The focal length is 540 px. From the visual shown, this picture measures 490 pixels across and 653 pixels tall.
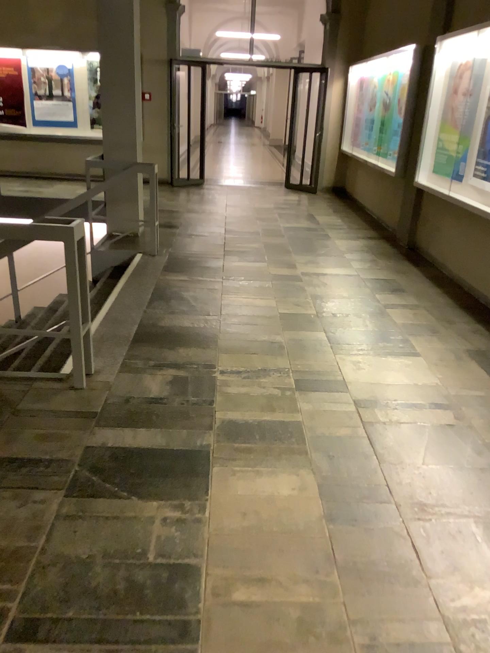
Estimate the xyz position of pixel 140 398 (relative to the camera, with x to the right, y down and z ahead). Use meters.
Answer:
(-0.56, 0.42, 2.91)

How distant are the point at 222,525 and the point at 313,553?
359mm

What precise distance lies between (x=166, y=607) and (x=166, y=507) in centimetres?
46

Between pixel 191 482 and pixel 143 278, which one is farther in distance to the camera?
pixel 143 278

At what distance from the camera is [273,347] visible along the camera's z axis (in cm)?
361

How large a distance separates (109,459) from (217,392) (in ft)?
2.54

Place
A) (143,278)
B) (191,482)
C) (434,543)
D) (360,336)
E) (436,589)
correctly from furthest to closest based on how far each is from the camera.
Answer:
(143,278)
(360,336)
(191,482)
(434,543)
(436,589)

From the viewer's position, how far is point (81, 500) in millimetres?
2148

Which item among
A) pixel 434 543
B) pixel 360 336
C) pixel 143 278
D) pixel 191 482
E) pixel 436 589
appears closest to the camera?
pixel 436 589

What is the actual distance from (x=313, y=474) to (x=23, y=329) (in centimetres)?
316

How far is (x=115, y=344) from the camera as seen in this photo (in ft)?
11.5

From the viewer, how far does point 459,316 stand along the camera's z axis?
14.4 ft

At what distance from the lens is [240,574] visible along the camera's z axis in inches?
72.5

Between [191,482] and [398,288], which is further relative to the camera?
[398,288]

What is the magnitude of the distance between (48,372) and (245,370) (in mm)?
1368

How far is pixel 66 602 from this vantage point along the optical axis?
66.7 inches

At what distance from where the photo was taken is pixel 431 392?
124 inches

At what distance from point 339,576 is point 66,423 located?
4.87ft

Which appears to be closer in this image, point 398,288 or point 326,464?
point 326,464

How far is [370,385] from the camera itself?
3186 mm

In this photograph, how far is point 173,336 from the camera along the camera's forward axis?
369 cm

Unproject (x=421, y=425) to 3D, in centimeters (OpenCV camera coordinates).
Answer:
(92, 55, 280)

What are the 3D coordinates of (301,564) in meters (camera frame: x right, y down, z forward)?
(0.20, 0.86, 1.89)
